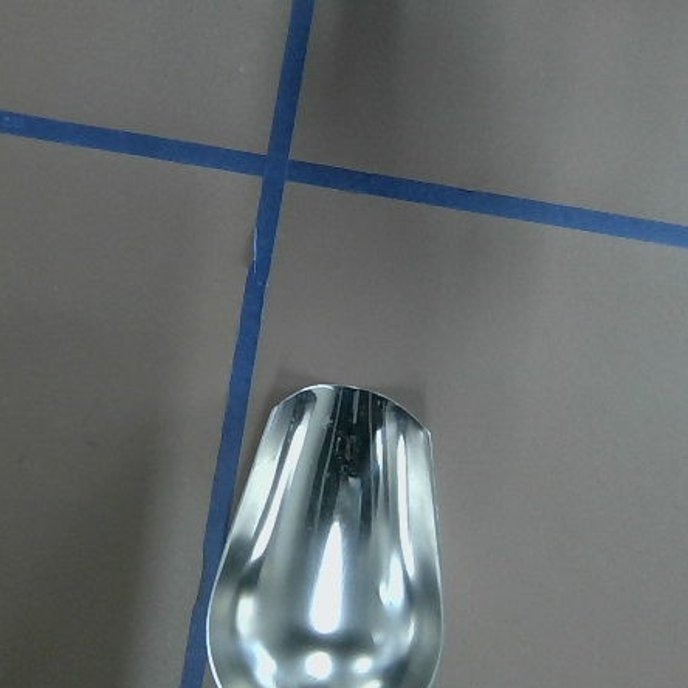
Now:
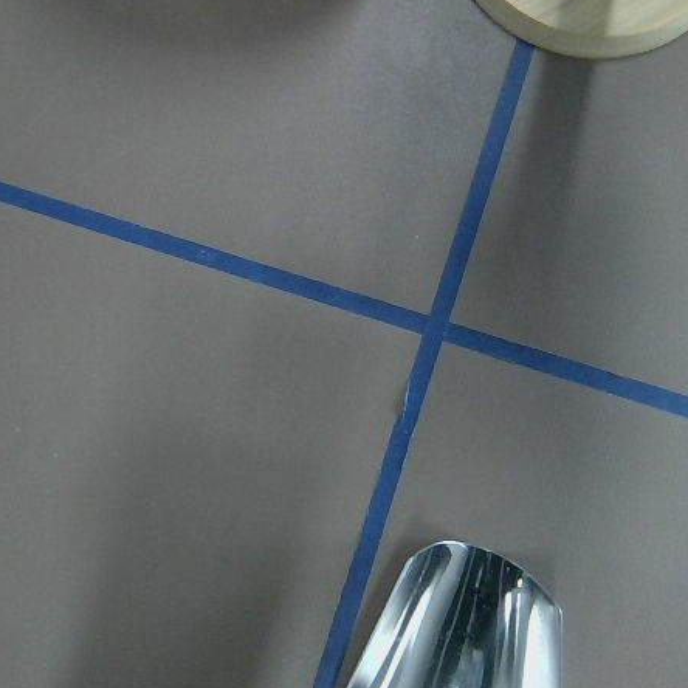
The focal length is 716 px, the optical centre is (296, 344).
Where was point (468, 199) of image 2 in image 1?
[292, 19]
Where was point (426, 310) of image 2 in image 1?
[263, 150]
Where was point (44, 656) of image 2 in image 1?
out of view
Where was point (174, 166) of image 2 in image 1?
out of view
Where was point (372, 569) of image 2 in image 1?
[245, 426]
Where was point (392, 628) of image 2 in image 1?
[268, 478]
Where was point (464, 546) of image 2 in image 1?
[330, 387]
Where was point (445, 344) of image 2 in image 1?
[288, 184]
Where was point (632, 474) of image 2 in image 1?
[492, 289]
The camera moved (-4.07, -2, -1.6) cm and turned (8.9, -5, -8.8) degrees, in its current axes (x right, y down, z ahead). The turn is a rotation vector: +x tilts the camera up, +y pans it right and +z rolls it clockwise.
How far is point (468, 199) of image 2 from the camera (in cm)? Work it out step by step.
In image 1: (292, 19)
Lens distortion: small
With the camera's turn undone = (292, 19) rotated by (-8.9, 5, 8.8) degrees = (392, 151)
Parallax in x = 392 − 468 = -76 px
Pixels from centre = 392 − 296 = 96 px
Depth = (focal length × move right − pixels from centre × move ahead) / parallax = (716 × (-4.07) − 96 × (-1.6)) / (-76) = (-2914.12 − (-153.6)) / (-76) = -2760.52 / (-76) = 36.3 cm
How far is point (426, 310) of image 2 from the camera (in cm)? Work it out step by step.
In image 1: (263, 150)
Lens distortion: small
With the camera's turn undone = (263, 150) rotated by (-8.9, 5, 8.8) degrees = (346, 267)
Parallax in x = 346 − 426 = -80 px
Pixels from centre = 346 − 296 = 50 px
Depth = (focal length × move right − pixels from centre × move ahead) / parallax = (716 × (-4.07) − 50 × (-1.6)) / (-80) = (-2914.12 − (-80)) / (-80) = -2834.12 / (-80) = 35.4 cm
